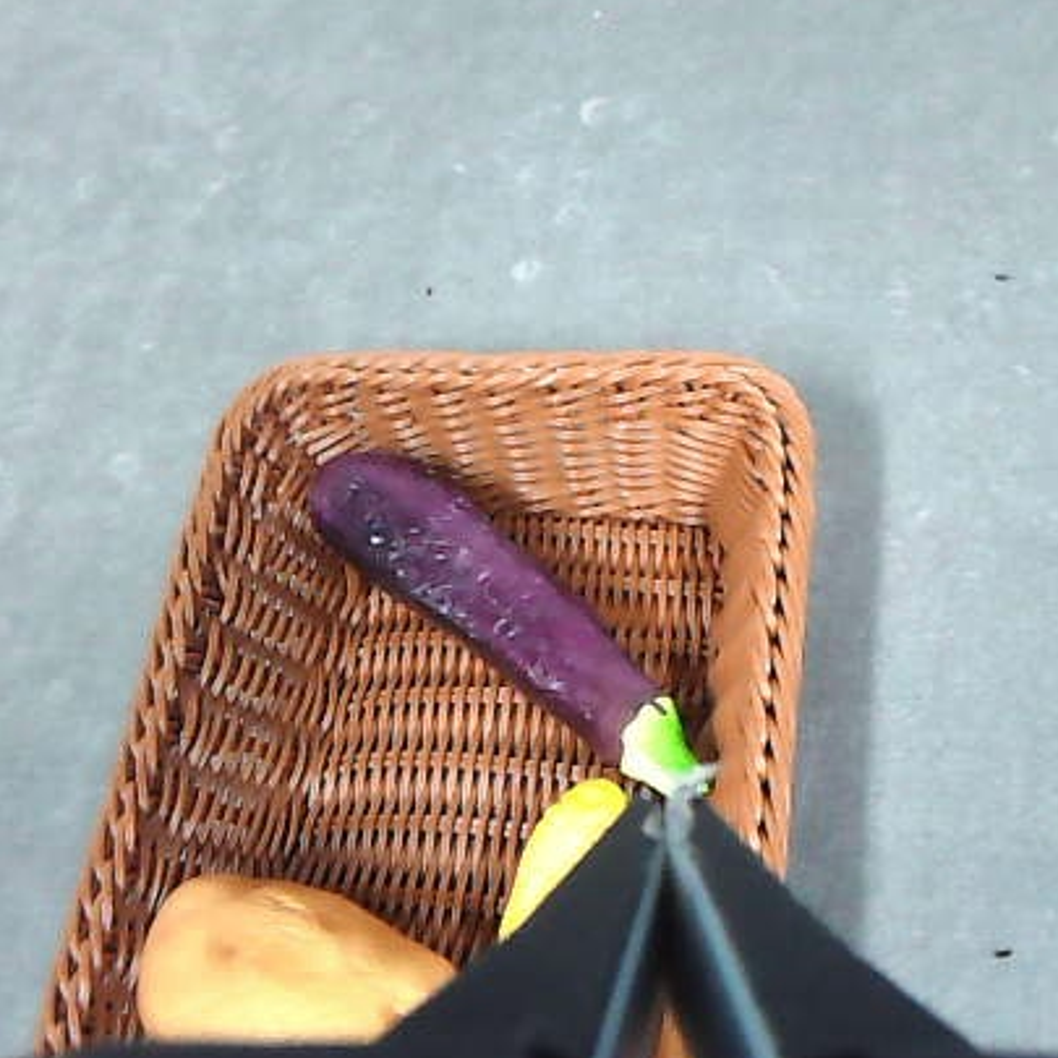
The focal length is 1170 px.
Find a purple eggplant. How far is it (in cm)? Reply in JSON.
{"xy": [476, 589], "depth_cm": 36.5}
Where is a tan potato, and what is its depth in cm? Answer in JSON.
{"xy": [272, 962], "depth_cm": 30.4}
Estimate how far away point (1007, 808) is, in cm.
36.2
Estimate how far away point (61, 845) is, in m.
0.40
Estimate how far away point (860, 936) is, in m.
0.35
